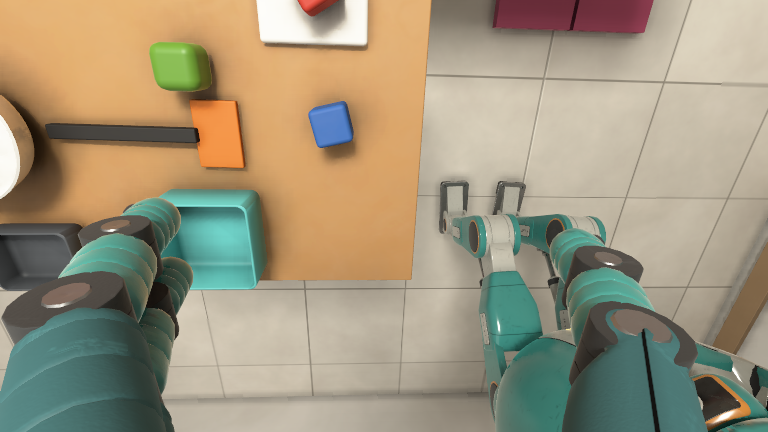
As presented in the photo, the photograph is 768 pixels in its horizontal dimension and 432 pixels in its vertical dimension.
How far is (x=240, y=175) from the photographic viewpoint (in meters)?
0.42

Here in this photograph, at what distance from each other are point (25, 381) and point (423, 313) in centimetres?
147.7

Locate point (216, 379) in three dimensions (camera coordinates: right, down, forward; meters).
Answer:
(-0.747, 0.729, 1.550)

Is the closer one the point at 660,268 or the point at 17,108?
the point at 17,108

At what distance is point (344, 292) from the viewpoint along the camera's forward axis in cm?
139.6

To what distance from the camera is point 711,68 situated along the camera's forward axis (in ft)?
3.66

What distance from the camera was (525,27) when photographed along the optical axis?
3.316 feet

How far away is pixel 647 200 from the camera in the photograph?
4.252 ft

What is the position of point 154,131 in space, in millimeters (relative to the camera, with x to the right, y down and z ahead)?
(-250, -92, 378)

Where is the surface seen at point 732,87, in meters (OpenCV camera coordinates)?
(1.147, -0.423, 1.144)

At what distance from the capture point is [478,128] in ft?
3.80

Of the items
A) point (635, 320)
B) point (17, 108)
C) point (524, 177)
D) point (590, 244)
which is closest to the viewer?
point (635, 320)

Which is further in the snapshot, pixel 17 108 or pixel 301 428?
pixel 301 428

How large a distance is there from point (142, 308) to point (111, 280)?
1.2 cm

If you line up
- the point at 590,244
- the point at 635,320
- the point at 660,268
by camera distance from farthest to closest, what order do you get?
the point at 660,268 > the point at 590,244 > the point at 635,320

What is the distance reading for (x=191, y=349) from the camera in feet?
4.84

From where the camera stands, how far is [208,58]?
1.175 feet

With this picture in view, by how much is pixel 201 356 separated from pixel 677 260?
2.02 meters

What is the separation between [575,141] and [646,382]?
1315mm

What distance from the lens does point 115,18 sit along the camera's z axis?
347 mm

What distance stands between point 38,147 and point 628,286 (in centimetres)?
55.4

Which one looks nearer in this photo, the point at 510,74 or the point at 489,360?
the point at 489,360

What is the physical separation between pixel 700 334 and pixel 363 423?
62.01 inches
